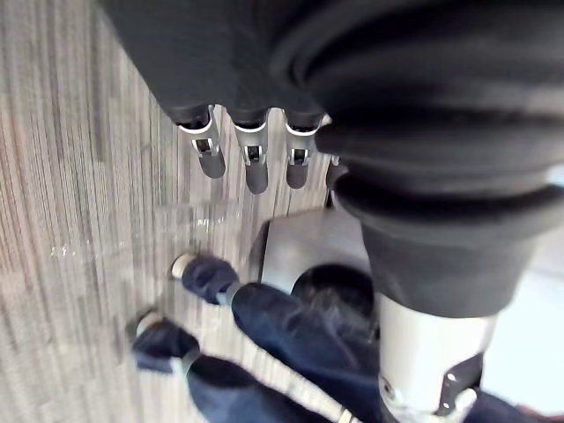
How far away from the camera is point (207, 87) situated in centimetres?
8.9

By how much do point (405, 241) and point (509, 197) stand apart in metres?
0.026

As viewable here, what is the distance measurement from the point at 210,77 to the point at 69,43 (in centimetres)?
59.7

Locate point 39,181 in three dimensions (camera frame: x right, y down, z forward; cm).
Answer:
(-46.5, -7.6, 49.5)

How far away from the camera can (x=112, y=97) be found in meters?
0.545

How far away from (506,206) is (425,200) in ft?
0.055

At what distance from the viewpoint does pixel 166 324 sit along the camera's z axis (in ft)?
2.380

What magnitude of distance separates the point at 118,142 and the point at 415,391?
667 mm

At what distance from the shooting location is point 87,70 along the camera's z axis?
502mm

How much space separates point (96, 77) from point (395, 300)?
0.656 m

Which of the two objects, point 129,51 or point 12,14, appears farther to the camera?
point 12,14

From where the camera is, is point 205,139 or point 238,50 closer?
point 238,50

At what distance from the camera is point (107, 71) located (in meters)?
0.526

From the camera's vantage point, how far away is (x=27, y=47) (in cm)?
42.8

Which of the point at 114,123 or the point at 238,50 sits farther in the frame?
the point at 114,123

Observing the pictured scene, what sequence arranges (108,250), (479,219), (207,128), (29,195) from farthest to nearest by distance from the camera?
(108,250) > (29,195) > (207,128) > (479,219)

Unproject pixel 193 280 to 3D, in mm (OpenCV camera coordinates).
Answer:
(-267, 164, 744)

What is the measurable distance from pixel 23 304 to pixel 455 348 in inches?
29.19

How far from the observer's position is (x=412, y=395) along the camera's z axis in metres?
0.172

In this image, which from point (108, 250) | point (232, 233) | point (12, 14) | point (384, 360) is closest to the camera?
point (384, 360)

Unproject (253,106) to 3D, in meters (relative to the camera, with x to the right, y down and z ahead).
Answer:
(-0.013, -0.041, 0.096)

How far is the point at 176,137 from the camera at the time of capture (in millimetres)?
675

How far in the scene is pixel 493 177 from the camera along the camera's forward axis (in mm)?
57
